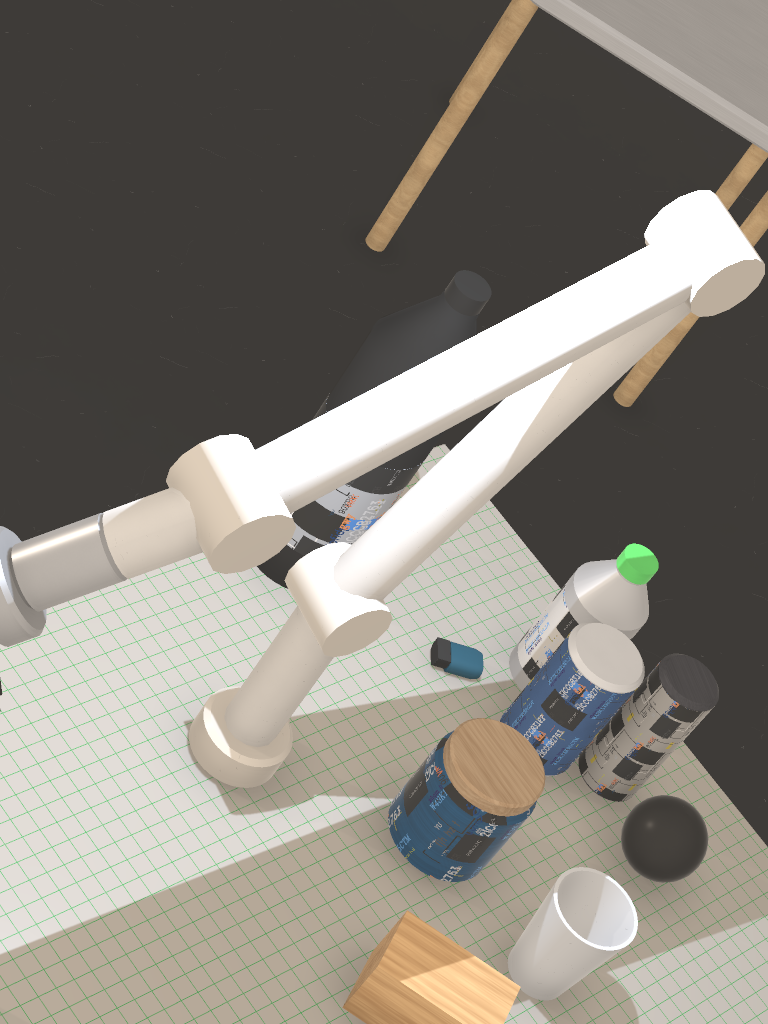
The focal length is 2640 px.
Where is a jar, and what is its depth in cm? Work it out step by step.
Location: (466, 799)
Edges: (411, 863), (522, 735)
Apparent span = √((522 - 411)² + (863 - 735)²) = 169 px
Real span ≈ 12.4 cm
Depth = focal length · real span / apparent span = 2640 · 12.4 / 169 = 193.7 cm
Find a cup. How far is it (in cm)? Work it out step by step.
Location: (572, 933)
Edges: (510, 972), (622, 888)
Apparent span = √((622 - 510)² + (972 - 888)²) = 140 px
Real span ≈ 10.3 cm
Depth = focal length · real span / apparent span = 2640 · 10.3 / 140 = 194.2 cm
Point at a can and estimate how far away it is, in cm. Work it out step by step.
Location: (576, 693)
Edges: (542, 667), (606, 723)
Apparent span = √((606 - 542)² + (723 - 667)²) = 85 px
Real span ≈ 6.4 cm
Depth = focal length · real span / apparent span = 2640 · 6.4 / 85 = 198.8 cm
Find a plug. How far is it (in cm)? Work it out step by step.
Location: (457, 658)
Edges: (430, 650), (482, 667)
Apparent span = √((482 - 430)² + (667 - 650)²) = 55 px
Real span ≈ 4.3 cm
Depth = focal length · real span / apparent span = 2640 · 4.3 / 55 = 206.4 cm
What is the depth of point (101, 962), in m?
1.762
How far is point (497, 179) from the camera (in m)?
3.623
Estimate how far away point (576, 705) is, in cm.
199.2
